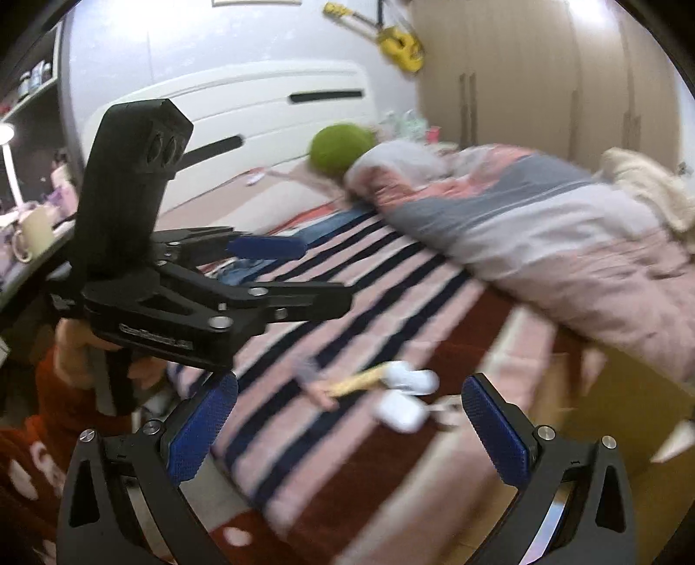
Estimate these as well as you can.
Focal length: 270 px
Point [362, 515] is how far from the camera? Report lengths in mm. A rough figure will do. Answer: 205 mm, roughly.
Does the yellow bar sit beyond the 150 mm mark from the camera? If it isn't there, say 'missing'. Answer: Yep.
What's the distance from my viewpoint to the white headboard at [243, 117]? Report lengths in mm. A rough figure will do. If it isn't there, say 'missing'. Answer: The white headboard at [243, 117] sits about 843 mm away.
